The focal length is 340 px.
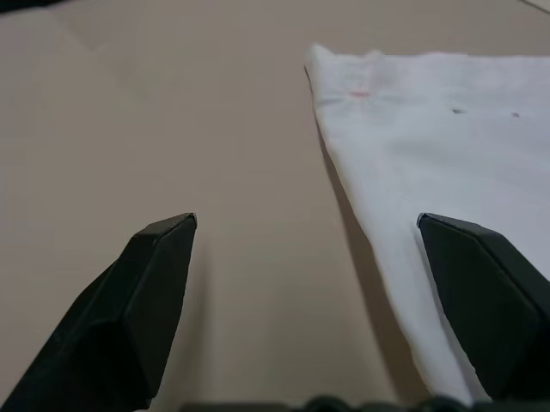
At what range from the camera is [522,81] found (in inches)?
7.90

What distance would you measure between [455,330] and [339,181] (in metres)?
0.083

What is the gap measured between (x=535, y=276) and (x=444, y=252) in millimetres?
24

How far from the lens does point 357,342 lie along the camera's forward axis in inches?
4.20

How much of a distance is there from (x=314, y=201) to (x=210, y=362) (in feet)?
0.242

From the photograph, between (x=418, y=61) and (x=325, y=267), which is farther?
(x=418, y=61)

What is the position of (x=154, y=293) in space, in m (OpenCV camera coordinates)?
(-0.025, 0.018, 0.070)

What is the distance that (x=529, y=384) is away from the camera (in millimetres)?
60

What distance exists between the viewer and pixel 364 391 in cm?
9.9

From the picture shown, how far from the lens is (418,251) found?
0.362 ft

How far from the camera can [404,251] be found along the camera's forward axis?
0.364 feet

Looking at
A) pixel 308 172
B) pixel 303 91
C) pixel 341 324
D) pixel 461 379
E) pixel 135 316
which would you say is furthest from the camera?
pixel 303 91

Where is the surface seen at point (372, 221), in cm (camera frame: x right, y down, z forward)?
(3.5, 0.5, 12.3)

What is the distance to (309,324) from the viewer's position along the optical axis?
111 mm

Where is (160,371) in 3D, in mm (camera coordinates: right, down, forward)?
(-25, 36, 72)

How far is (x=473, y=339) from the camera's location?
74 millimetres

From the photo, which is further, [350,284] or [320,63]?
[320,63]

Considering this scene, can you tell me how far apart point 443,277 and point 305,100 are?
130 mm

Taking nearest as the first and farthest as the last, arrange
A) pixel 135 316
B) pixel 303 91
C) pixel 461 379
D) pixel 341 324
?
pixel 135 316 < pixel 461 379 < pixel 341 324 < pixel 303 91

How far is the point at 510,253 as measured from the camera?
0.230ft

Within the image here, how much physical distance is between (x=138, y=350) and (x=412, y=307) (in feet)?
0.248

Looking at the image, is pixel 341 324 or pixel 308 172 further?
pixel 308 172

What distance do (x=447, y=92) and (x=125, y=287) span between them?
0.195 m
